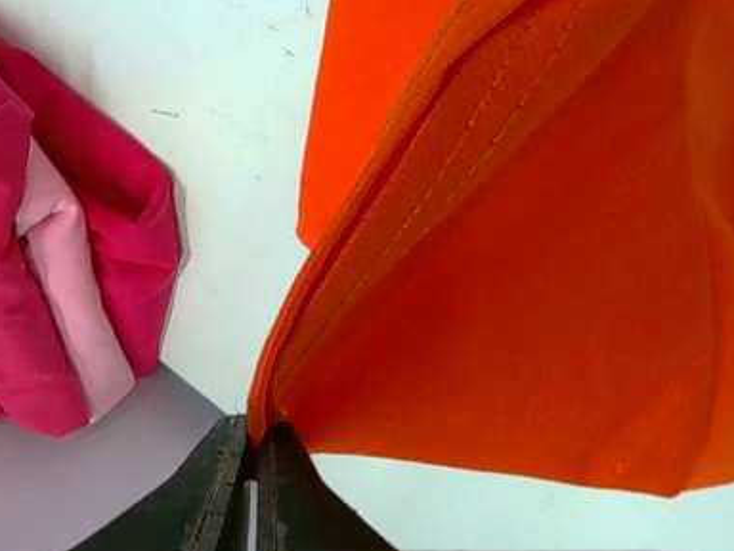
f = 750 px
What's the distance from my viewpoint to the surface at (127,264)? In millimetres, please. Say it as you would aloud.
Answer: four hundred thirteen millimetres
Is it the surface at (469,60) or the surface at (169,155) that's closer to the camera?
Answer: the surface at (469,60)
farther from camera: the surface at (647,404) or the surface at (50,228)?
Answer: the surface at (50,228)
Please report the distance between the lens and the surface at (706,498). In millimetres, please. Say it as you would aloud.
Answer: three hundred thirty-three millimetres
camera to the surface at (448,75) distance pls
In millimetres, please. Say it as you would aloud.
Answer: one hundred thirty millimetres
I need the actual distance from the surface at (647,404) to the surface at (706,498), not the on-screen one. In millimetres, please. Say it as you would aloud.
Answer: one hundred fifty-six millimetres
